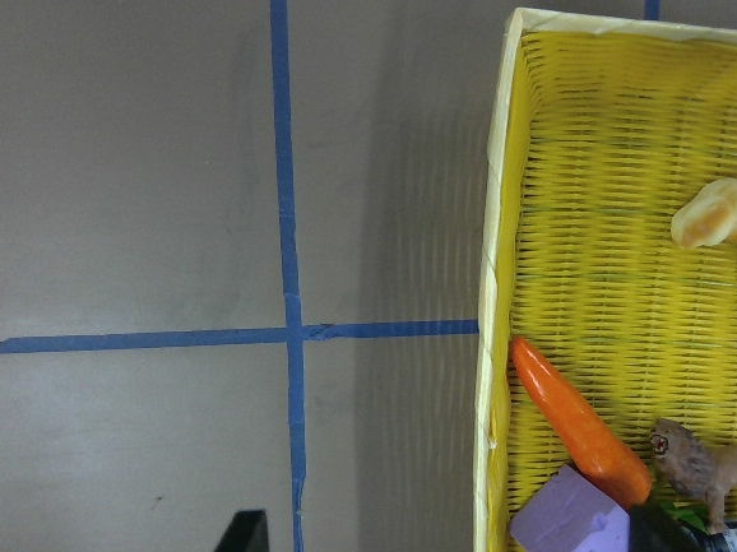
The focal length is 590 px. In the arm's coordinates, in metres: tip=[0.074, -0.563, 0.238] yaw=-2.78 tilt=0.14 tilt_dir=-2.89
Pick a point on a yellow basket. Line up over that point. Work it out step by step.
Yellow basket: pixel (620, 115)
Where the gripper would land: (372, 353)
Offset right in the image ≈ 0.163 m
Offset up in the image ≈ 0.150 m
Image right, in the arm's axes = (cos(yaw), sin(yaw)) = (cos(-2.78), sin(-2.78)) = (-0.935, -0.354)
Image up, in the arm's axes = (-sin(yaw), cos(yaw)) = (0.354, -0.935)
Move = offset right * image right + offset up * image up = 0.163 * (-0.935, -0.354) + 0.150 * (0.354, -0.935) = (-0.099, -0.198) m
New position = tip + move = (0.074, -0.563) + (-0.099, -0.198) = (-0.025, -0.761) m
Distance to move = sqrt((-0.099)^2 + (-0.198)^2) = 0.221 m
Lined up to begin with (within 0.02 m)? 0.221 >= 0.02, so no
